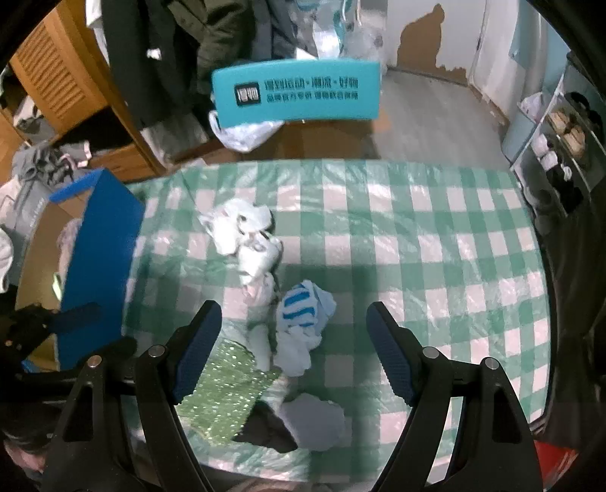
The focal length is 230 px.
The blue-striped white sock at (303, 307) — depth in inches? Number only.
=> 8.1
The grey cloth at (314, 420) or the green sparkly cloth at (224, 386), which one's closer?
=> grey cloth
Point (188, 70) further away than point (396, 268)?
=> yep
